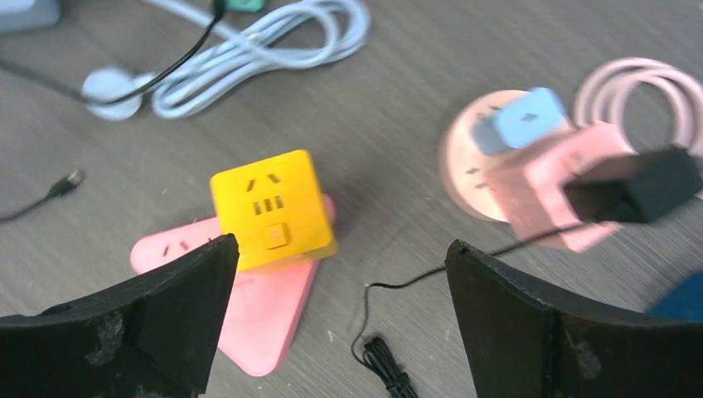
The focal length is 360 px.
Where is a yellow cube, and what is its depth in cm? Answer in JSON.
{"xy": [267, 195], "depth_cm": 20.4}
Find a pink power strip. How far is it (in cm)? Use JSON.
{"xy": [269, 294], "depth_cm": 24.9}
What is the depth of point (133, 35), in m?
0.292
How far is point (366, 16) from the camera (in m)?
0.283
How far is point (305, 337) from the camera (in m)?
0.289
